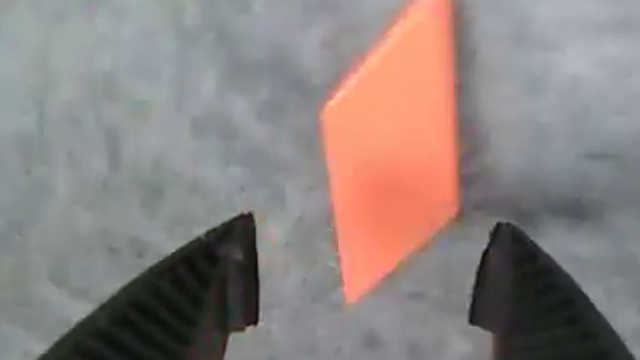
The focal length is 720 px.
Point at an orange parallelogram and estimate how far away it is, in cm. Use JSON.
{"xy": [388, 121], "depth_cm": 14.6}
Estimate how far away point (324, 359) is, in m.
0.194
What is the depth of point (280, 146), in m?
0.166
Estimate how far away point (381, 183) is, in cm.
15.3
